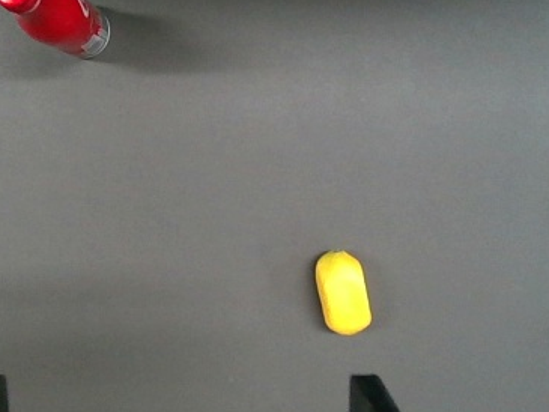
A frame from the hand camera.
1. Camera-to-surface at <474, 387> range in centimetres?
~65.0cm
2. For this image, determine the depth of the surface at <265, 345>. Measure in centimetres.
~61.9cm
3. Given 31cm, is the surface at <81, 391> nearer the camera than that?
nope
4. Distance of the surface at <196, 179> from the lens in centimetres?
~58.3cm
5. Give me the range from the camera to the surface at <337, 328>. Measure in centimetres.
~58.9cm
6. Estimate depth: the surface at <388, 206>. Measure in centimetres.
~60.8cm
